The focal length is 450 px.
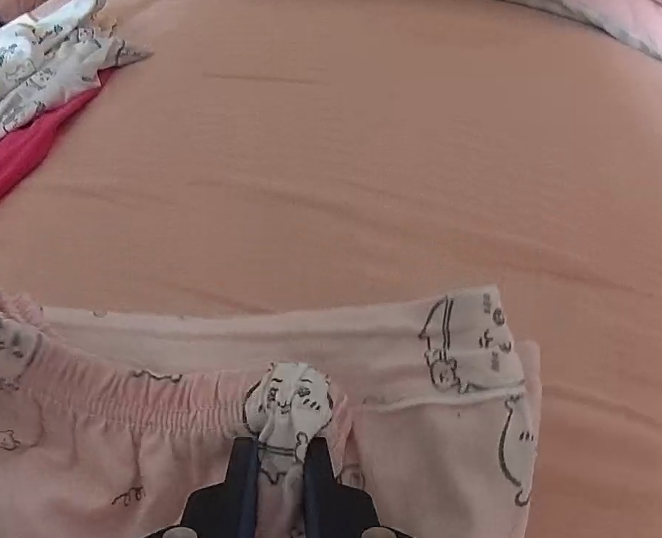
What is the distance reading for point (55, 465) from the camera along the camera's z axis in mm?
124

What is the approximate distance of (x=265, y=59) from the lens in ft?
1.16

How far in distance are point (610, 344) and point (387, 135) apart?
6.62 inches

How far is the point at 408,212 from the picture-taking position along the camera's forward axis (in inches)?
8.52

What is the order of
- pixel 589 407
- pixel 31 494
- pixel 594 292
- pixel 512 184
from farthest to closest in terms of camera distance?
pixel 512 184, pixel 594 292, pixel 589 407, pixel 31 494

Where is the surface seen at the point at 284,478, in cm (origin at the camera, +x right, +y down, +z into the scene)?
(-1.1, 5.4, 10.8)

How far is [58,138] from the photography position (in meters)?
0.31

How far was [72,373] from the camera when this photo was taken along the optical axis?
13.7cm

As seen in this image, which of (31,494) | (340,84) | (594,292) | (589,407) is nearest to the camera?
(31,494)

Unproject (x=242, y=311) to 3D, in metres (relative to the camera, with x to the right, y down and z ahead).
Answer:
(-0.036, 0.017, 0.183)

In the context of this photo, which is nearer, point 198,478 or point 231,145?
point 198,478

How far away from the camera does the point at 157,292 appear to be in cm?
19.4

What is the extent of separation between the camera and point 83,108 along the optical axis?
1.131 ft

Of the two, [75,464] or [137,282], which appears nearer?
[75,464]

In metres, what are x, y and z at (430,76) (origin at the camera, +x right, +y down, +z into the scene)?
(0.076, -0.145, 0.313)

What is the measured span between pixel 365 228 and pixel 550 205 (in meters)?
0.10

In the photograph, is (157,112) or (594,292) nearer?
(594,292)

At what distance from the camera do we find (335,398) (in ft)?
0.42

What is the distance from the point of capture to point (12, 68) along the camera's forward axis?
340mm

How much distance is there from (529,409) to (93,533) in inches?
5.68

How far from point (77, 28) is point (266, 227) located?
441mm

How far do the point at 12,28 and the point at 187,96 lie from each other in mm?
339

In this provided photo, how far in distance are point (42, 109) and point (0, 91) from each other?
58 millimetres
